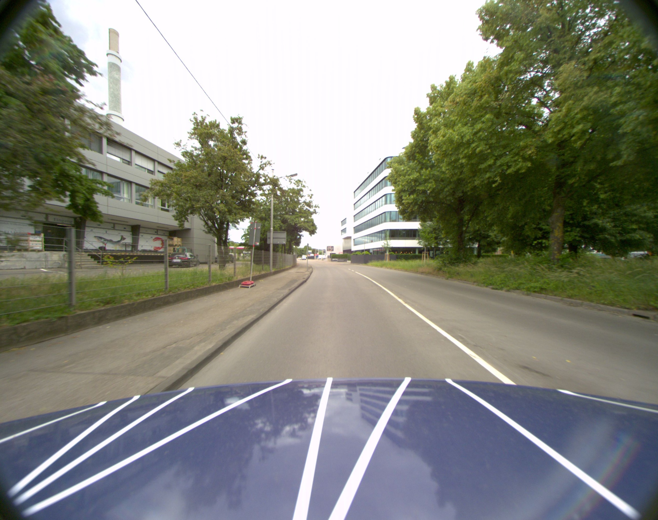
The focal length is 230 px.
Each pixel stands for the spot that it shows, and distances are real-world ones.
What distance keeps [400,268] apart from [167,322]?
23.5 m

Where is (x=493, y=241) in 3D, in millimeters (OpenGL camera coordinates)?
(19663, 2512, -27794)

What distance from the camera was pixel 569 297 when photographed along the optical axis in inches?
324

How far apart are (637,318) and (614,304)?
635 mm

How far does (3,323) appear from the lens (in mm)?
3793

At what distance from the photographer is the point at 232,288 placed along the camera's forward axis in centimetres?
1105

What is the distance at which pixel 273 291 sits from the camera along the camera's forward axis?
11.8 meters

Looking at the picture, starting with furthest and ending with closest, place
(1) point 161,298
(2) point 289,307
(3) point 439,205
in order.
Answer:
(3) point 439,205 > (2) point 289,307 > (1) point 161,298

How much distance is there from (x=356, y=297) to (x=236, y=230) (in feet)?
29.0

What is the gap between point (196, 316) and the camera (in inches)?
256

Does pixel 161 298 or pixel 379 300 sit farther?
pixel 379 300

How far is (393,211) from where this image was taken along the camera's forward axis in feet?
152

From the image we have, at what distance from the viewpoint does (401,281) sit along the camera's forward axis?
660 inches

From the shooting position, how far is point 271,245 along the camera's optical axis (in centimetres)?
1847

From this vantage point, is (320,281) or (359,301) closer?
(359,301)

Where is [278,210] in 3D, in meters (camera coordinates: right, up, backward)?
(-7.09, 7.21, -31.78)

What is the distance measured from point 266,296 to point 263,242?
11.4 meters

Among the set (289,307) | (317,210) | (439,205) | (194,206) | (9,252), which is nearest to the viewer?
(9,252)

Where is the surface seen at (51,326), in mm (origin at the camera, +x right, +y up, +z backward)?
(-4844, -1110, -4008)

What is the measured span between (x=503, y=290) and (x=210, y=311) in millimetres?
12368

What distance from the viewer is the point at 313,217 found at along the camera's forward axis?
115 feet

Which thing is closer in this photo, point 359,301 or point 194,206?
point 359,301

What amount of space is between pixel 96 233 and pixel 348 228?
64.1 meters
